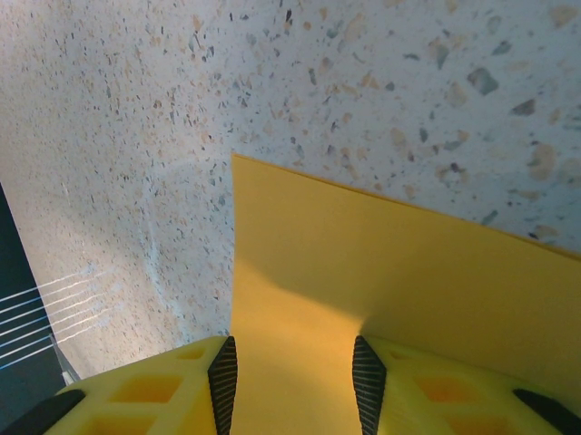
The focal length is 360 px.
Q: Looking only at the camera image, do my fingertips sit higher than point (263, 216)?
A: No.
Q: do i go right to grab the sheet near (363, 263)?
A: Yes.
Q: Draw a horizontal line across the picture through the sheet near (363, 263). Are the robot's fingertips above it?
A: No.
